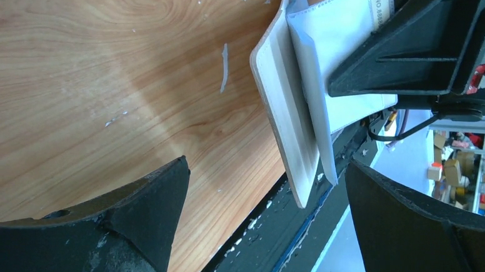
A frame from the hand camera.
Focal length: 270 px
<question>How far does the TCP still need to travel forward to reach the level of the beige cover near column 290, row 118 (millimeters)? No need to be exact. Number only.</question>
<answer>21</answer>
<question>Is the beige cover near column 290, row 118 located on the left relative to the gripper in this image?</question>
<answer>Nope</answer>
